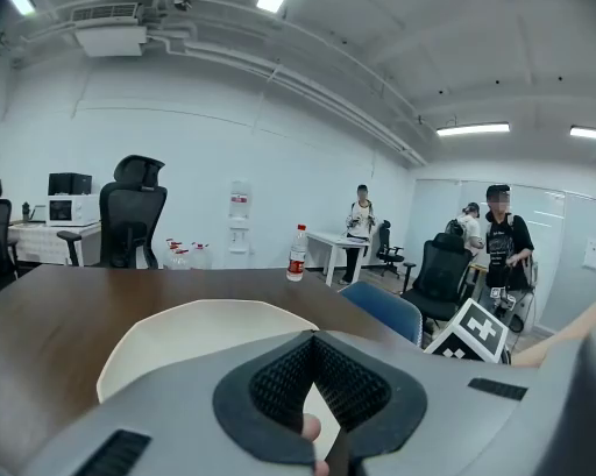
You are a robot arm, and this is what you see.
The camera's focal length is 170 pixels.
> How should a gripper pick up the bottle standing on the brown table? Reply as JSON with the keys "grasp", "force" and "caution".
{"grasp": "close around the sides of the body, keeping it upright", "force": "gentle to moderate", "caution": "avoid squeezing hard or tipping it over"}
> Camera distance of the point @ 182,332 in meters?
0.25 meters
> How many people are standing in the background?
There are three people standing in the background.
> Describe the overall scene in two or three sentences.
This is an office-like room with pale walls, exposed ceiling pipes and bright strip lights. A gripper is in the foreground beside a brown table, with a pale angular item next to it. Desks, office chairs and some people are further back.
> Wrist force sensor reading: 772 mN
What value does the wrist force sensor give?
772 mN
